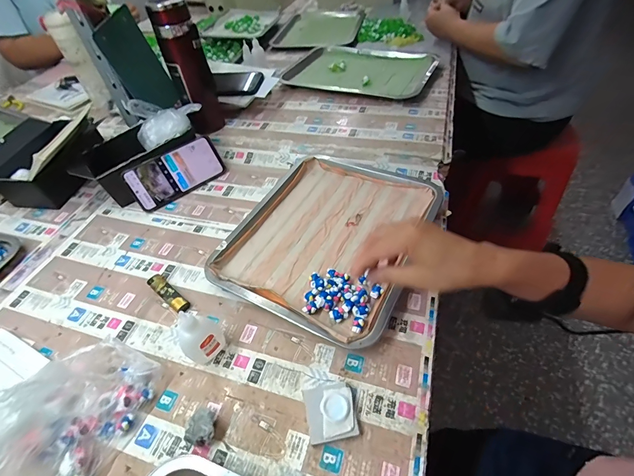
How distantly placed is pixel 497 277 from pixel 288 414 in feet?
0.821

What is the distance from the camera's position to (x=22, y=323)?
1.459ft

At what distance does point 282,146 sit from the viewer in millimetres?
636

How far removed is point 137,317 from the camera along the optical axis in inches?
17.22

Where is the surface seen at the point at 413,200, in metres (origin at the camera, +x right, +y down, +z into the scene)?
(0.156, -0.061, 0.533)

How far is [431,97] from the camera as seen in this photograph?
2.219ft

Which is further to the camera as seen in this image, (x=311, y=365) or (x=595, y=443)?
(x=595, y=443)

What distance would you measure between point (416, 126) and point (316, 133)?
190 mm

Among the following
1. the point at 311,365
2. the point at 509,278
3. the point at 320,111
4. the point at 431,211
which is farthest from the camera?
the point at 320,111

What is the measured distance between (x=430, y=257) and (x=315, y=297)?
163 mm

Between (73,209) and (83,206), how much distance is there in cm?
1.7

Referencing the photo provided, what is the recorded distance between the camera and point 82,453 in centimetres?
32.0

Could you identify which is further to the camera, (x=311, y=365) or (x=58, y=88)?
(x=58, y=88)

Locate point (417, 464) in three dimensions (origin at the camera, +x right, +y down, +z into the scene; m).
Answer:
(0.094, 0.211, 0.306)

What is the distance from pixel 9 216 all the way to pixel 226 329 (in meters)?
0.499

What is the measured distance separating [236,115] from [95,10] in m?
0.280

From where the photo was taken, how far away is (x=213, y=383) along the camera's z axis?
0.373m

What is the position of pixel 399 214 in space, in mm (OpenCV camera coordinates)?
(132, -38, 526)

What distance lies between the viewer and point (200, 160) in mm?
598

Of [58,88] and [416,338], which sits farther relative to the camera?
[58,88]

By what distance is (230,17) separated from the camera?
3.331ft

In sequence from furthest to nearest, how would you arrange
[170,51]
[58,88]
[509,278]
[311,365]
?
[58,88], [170,51], [311,365], [509,278]

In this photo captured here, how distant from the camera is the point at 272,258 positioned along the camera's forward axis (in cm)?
48.5
